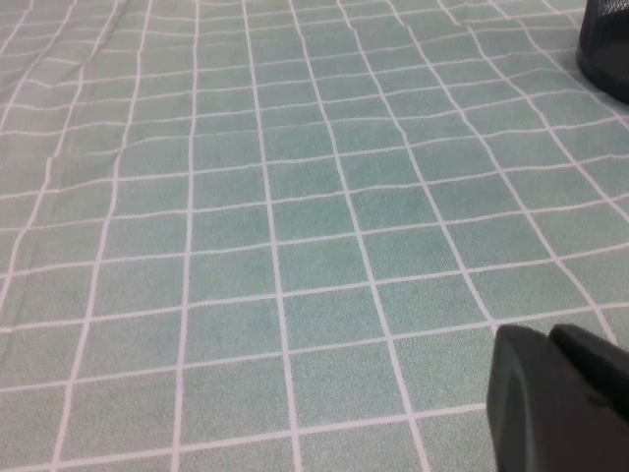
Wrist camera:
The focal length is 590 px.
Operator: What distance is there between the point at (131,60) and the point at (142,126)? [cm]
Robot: 12.3 centimetres
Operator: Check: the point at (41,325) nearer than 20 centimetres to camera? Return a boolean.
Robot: False
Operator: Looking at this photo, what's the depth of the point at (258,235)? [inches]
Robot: 13.4 inches
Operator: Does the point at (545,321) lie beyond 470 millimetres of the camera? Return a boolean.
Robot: False
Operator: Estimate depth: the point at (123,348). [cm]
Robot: 28.5 centimetres
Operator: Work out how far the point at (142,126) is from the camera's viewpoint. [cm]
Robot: 44.3 centimetres
